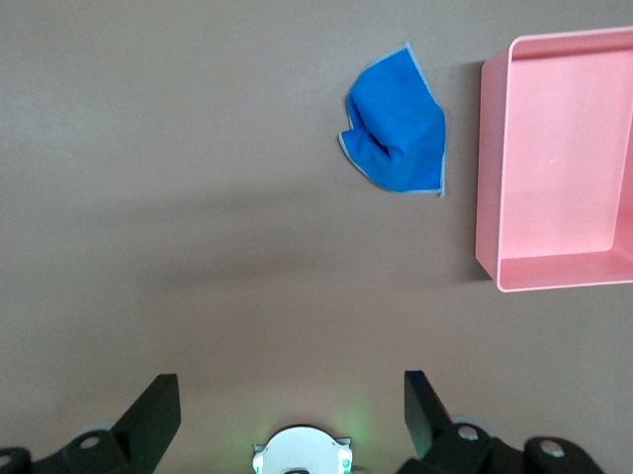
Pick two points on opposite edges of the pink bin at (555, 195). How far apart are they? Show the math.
True size ≈ 32.3 cm
Opposite edges: (554, 34), (554, 287)
Size in the image = 287 − 34 = 253 px
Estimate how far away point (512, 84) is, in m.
0.543
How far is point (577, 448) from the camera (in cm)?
9.5
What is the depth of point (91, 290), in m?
0.640
